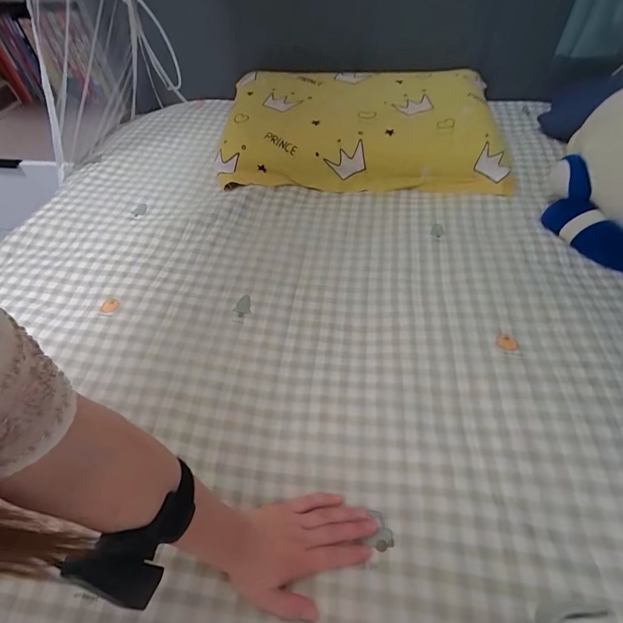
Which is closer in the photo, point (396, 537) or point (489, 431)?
point (396, 537)

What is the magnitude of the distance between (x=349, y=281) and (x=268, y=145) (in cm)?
37.2

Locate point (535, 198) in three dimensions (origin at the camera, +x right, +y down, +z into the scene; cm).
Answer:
(44.7, -22.6, 70.7)

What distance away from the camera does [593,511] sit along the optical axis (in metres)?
0.368

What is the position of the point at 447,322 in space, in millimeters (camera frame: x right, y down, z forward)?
(207, 17, 538)

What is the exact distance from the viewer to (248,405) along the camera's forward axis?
484mm

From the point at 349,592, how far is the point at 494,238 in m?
0.584

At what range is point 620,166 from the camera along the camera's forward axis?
560 mm

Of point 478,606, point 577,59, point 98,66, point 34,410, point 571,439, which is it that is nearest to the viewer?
point 34,410

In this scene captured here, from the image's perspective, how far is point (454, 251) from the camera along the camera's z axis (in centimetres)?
62.8

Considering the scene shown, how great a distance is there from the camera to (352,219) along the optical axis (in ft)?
2.375

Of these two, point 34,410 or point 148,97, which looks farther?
point 148,97

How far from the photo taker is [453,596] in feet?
1.130

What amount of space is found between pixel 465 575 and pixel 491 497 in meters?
0.082

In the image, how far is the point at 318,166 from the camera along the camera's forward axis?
30.30 inches

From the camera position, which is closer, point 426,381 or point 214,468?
point 214,468

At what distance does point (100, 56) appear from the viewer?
3.144 ft

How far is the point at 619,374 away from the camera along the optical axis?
0.454 metres

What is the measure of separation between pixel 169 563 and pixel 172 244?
1.679 ft

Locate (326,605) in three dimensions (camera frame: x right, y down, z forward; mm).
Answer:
(15, 292, 352)

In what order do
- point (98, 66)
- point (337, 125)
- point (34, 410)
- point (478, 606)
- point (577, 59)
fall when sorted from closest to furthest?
point (34, 410) < point (478, 606) < point (337, 125) < point (577, 59) < point (98, 66)

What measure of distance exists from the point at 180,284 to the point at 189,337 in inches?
4.70

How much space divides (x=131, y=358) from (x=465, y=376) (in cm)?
47.3
